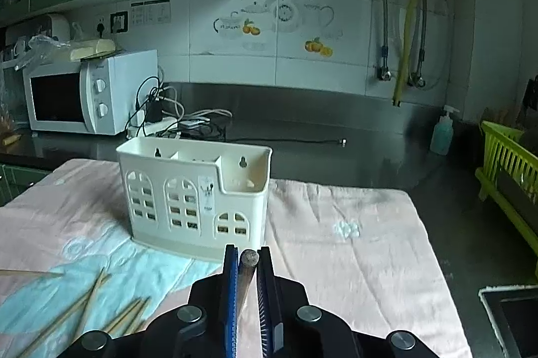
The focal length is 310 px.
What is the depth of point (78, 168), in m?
0.65
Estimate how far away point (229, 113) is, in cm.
107.8
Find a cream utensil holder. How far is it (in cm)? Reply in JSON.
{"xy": [195, 189], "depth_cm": 35.8}
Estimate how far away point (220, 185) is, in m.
0.35
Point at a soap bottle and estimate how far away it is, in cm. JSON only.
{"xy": [441, 132], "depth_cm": 83.5}
